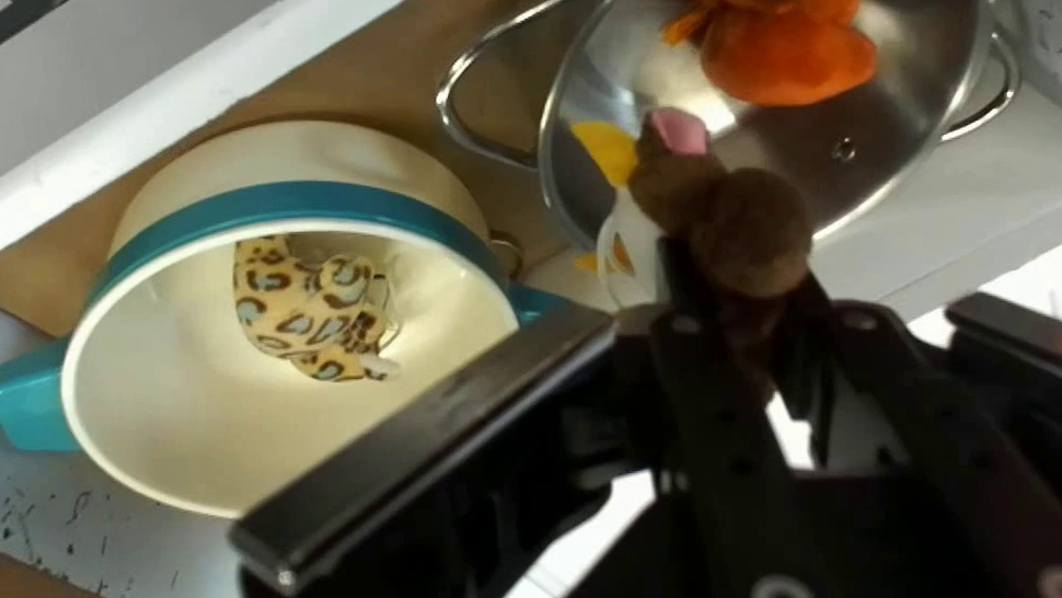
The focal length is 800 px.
(1) If I'm looking into the lens and want the orange plush at x=785, y=57 moved next to the leopard-spotted plush at x=309, y=313, do I move it to my right or left?
Solution: Right
(2) Would the steel pot at x=899, y=127 be on the left or right hand side of a person facing the camera head-on?
Solution: Left
(3) Where would you grab the steel pot at x=899, y=127, its left or right side, to pull it in toward the middle of the image?
Solution: Left
(4) After rotating the photo 90 degrees clockwise, is the leopard-spotted plush at x=309, y=313 lower or higher than the orange plush at x=785, y=57?
Solution: Higher
